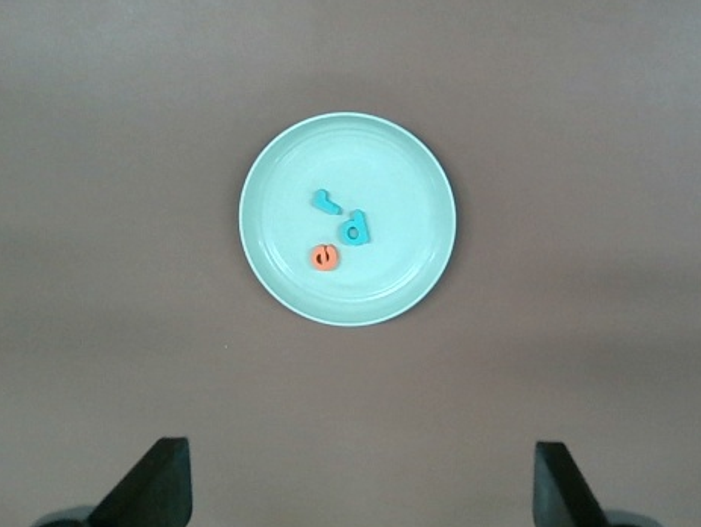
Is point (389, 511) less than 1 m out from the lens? Yes.
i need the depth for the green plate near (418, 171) ~535 mm.
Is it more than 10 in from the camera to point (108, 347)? Yes.
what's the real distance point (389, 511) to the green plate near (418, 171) ~364 mm.
